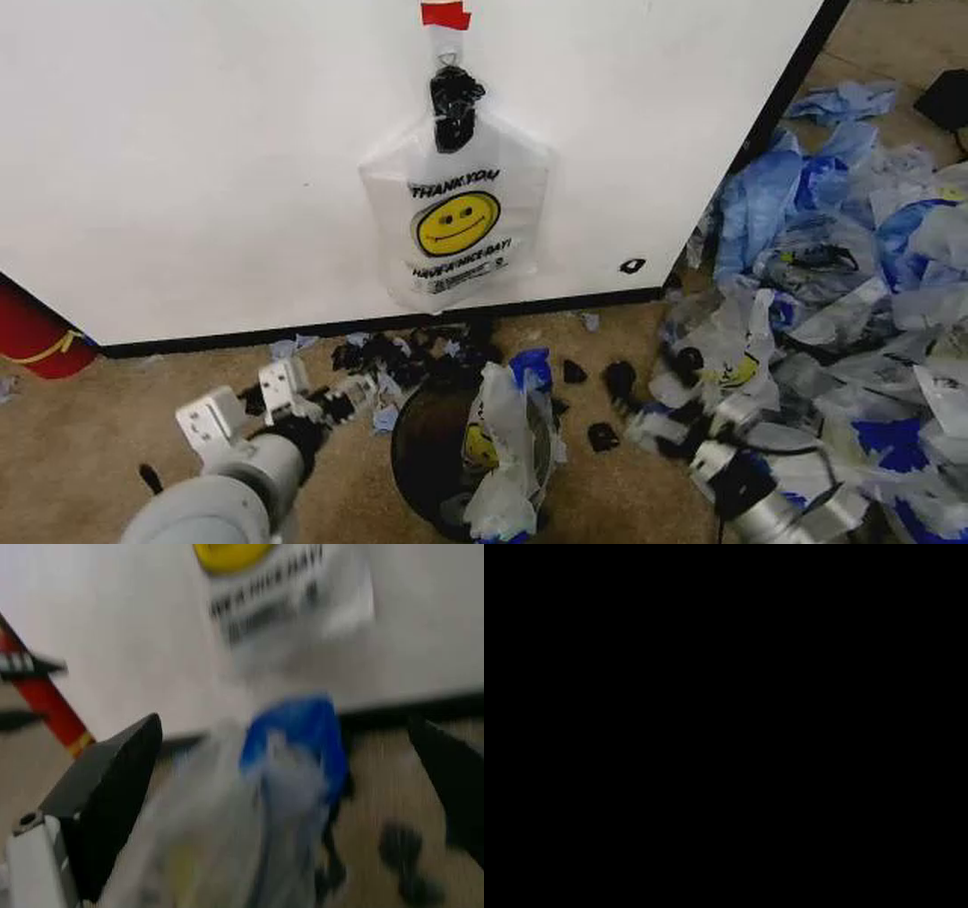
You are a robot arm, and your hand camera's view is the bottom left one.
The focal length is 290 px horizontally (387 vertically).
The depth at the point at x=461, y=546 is 36 centimetres.
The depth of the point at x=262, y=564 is 43 centimetres.
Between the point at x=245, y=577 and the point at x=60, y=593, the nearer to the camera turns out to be the point at x=245, y=577.
